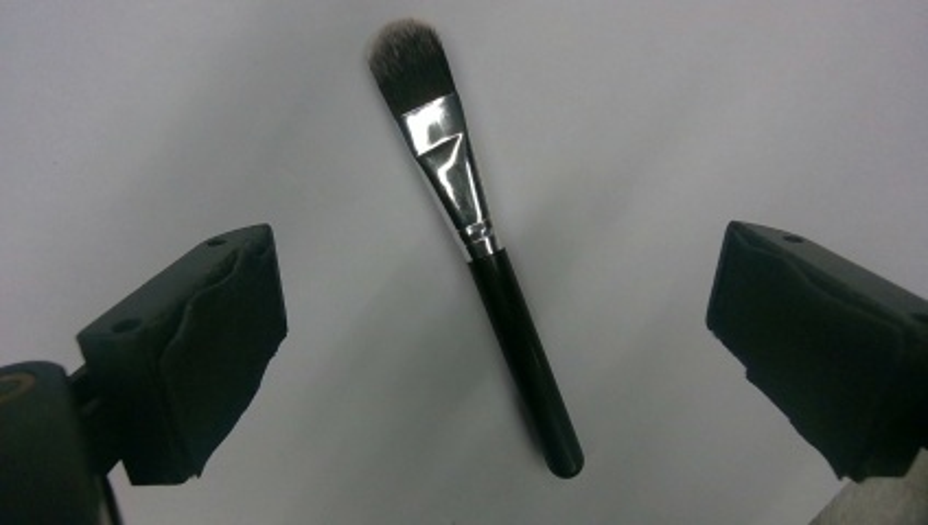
(1) Compute the real length of the black handle near (491, 267). Give it in inches. Roughly is fine.
Solution: Looks like 3in.
(2) Verify: width of the black handle near (491, 267) > 0.86in? (Y/N)
Solution: N
